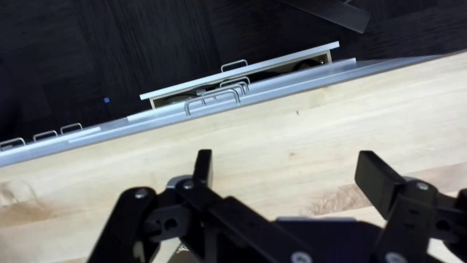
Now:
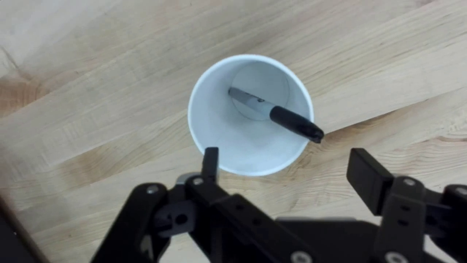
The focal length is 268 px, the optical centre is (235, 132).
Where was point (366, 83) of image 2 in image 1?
hidden
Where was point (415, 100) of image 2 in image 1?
out of view
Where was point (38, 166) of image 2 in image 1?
[31, 262]
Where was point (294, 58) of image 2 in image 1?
hidden
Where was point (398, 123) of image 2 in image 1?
out of view
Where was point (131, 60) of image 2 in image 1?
hidden
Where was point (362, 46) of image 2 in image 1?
hidden
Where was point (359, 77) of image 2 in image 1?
hidden
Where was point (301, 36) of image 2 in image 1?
hidden
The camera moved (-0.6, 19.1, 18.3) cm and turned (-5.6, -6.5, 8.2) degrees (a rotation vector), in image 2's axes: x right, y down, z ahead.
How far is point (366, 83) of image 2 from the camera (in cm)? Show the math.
In image 1: hidden, so can't triangulate
Depth ≈ 26.8 cm
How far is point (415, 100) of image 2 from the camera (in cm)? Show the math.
In image 1: out of view, so can't triangulate
Depth ≈ 26.6 cm
